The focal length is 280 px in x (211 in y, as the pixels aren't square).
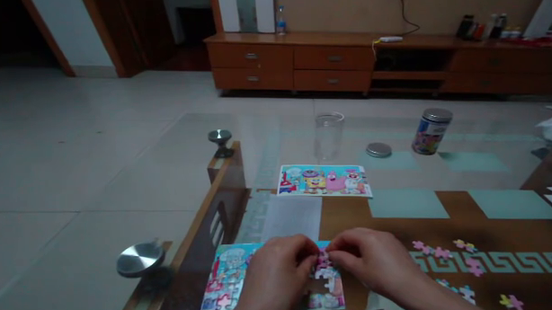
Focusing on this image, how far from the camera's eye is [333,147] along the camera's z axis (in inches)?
21.39

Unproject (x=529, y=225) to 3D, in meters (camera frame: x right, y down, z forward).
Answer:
(0.584, 0.216, 0.591)

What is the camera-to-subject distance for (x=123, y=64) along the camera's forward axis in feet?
7.179

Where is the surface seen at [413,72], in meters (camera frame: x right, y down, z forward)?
(0.836, -0.669, 1.572)

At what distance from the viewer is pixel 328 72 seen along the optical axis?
1599 millimetres

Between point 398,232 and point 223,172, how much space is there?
48.4 centimetres

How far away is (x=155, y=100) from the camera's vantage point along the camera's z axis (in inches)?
72.75

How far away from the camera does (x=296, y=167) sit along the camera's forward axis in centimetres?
53.0

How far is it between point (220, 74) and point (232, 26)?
0.470 m

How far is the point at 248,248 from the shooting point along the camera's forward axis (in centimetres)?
38.4

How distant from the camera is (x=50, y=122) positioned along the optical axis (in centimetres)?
159.9

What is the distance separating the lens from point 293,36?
1753mm

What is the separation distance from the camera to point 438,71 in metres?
1.589

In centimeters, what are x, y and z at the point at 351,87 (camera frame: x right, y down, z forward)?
(48.3, -57.0, 170.5)

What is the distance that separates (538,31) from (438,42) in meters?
0.737

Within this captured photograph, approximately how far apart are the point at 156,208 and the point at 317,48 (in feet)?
4.282
